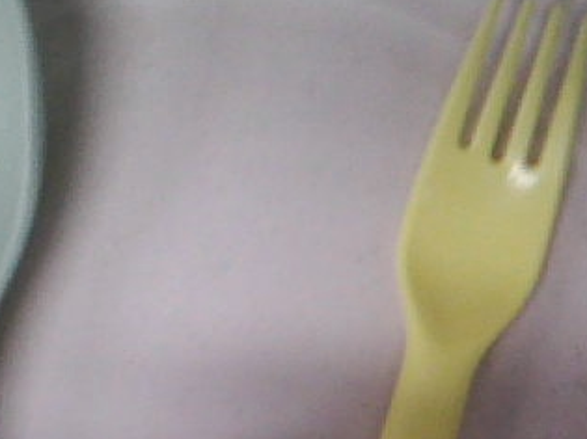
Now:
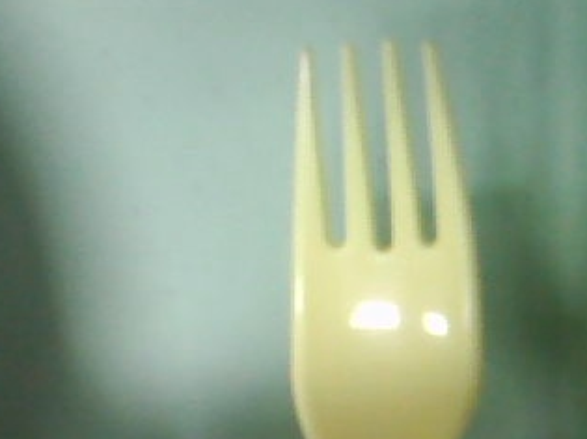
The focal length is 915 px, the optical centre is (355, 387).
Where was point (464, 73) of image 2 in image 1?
out of view
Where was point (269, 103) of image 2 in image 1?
out of view
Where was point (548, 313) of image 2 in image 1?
out of view
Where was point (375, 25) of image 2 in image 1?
out of view
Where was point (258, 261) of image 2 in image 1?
out of view
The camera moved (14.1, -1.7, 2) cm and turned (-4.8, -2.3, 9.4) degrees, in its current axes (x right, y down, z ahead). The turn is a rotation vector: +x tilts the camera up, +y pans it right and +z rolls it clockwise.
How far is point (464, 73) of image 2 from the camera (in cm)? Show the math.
Same point in image 1: out of view, so can't triangulate
Depth by eye: about 13.5 cm
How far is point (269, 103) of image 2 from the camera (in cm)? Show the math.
Same point in image 1: out of view, so can't triangulate
Depth by eye: about 13.7 cm
